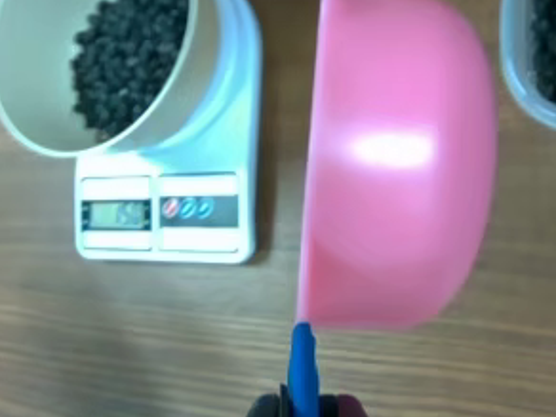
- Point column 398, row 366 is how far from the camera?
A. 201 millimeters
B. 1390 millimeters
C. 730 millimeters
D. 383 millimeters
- D
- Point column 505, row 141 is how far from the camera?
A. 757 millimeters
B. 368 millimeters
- B
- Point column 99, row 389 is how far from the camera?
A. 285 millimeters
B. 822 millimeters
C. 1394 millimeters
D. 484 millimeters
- D
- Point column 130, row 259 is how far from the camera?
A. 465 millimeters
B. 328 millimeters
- A
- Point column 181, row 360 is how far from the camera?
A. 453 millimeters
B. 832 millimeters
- A
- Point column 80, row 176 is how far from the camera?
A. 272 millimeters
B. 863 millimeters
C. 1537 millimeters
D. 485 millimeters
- D
